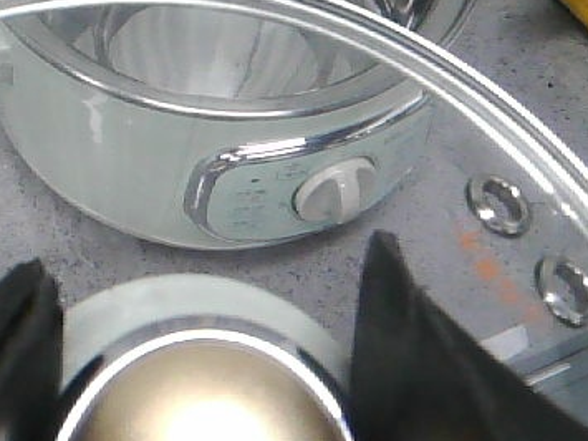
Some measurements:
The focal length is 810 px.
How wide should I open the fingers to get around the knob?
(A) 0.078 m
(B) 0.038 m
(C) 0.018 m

(B)

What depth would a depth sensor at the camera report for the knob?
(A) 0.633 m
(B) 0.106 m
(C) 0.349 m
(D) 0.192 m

(C)

